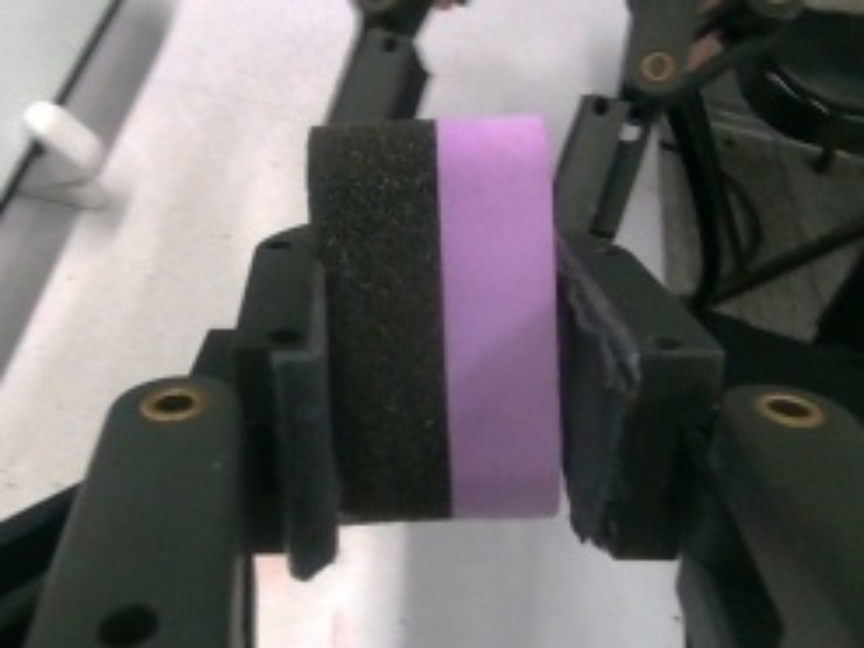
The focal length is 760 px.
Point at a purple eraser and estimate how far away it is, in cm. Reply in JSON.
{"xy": [487, 148], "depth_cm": 10.1}
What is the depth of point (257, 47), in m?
0.29
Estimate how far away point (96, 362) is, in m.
0.21
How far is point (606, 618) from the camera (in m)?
0.19
